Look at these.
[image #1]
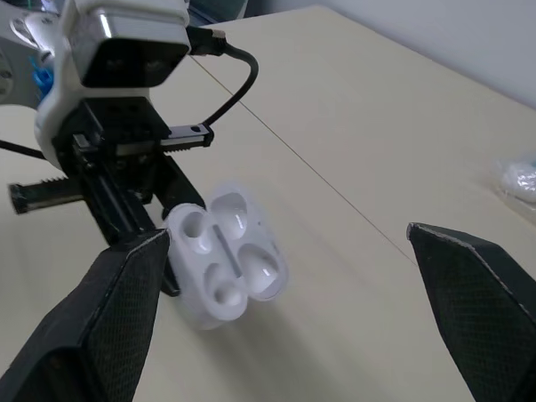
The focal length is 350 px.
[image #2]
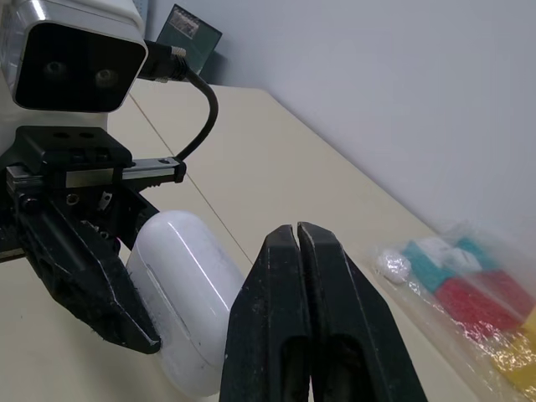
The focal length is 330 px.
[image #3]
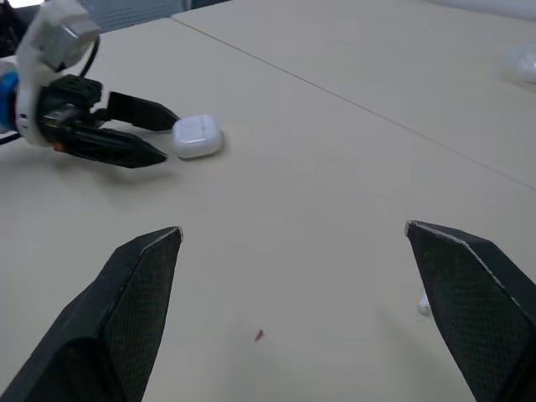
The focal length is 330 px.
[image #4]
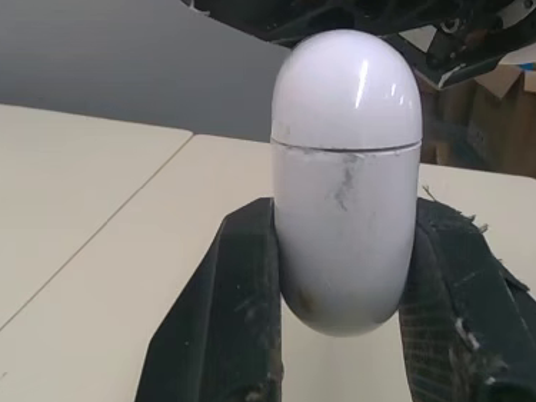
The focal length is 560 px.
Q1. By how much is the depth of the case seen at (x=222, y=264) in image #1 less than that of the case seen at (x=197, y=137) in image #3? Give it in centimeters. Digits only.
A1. 14.2

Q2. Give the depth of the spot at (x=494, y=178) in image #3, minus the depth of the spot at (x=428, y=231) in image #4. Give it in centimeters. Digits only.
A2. 15.6

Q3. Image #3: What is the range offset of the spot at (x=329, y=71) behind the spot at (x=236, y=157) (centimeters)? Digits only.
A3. 11.5

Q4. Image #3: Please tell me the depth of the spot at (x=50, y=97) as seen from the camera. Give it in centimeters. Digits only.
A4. 25.1

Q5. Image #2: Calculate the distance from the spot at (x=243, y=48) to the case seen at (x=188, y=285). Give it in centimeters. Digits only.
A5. 96.4

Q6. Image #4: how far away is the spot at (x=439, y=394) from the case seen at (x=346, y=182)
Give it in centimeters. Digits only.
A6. 2.8

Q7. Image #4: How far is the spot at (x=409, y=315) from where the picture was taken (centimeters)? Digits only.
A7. 8.1

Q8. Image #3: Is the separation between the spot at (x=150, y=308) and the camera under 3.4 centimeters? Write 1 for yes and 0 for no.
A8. 0

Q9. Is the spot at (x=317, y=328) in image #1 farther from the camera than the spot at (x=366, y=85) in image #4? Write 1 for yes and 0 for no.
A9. 1

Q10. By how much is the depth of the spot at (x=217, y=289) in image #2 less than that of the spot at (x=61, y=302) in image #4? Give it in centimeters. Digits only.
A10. 26.5

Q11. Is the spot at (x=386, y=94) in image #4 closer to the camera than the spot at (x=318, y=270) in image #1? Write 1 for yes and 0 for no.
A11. 1

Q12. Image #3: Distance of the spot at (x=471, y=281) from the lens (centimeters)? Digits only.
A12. 7.1

